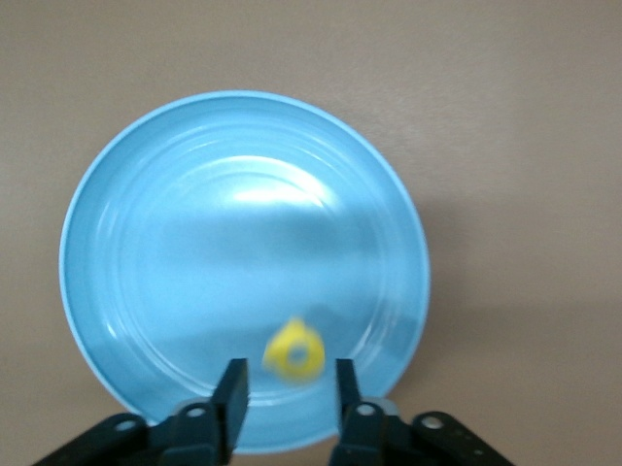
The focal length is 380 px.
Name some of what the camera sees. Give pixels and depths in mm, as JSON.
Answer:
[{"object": "blue plate", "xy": [176, 244], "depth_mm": 219}]

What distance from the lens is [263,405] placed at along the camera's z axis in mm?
226

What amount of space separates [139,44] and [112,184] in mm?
82

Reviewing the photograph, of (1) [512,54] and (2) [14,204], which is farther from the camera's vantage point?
(2) [14,204]

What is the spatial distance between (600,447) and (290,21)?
31.6cm

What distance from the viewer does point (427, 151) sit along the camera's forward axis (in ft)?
0.702

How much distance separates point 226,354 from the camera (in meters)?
0.227

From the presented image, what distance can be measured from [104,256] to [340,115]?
6.17 inches

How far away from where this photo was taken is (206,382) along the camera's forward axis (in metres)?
0.229

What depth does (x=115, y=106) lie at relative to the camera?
21.7 cm

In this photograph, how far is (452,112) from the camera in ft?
0.690

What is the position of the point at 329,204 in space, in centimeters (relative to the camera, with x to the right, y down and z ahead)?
(0.9, -1.8, 21.2)

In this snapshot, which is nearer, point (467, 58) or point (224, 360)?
point (467, 58)

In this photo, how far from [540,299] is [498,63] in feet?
0.453

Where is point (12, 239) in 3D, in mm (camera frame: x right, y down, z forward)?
(-187, 1, 231)

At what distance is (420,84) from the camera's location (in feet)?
0.686

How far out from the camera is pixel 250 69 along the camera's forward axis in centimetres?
21.2
